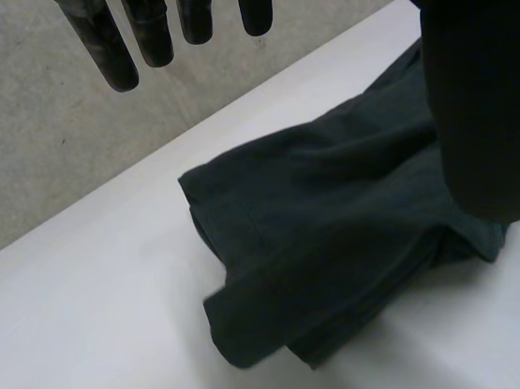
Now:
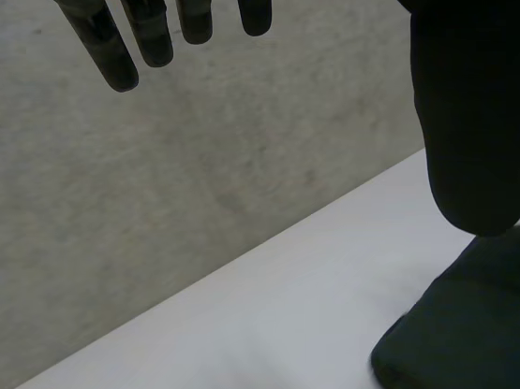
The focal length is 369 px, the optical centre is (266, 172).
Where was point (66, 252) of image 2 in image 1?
[20, 127]
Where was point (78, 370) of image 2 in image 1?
[53, 230]
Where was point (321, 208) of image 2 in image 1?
[274, 76]
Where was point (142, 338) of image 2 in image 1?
[109, 198]
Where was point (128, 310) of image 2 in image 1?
[94, 180]
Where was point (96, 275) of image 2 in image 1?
[55, 148]
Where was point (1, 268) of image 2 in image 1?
out of view
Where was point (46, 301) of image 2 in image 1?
[9, 175]
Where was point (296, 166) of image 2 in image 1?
[245, 33]
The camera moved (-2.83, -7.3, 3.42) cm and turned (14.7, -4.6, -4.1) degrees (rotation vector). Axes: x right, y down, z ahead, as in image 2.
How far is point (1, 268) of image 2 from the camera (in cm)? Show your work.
Match in image 1: out of view, so can't triangulate
Depth ≈ 55.5 cm
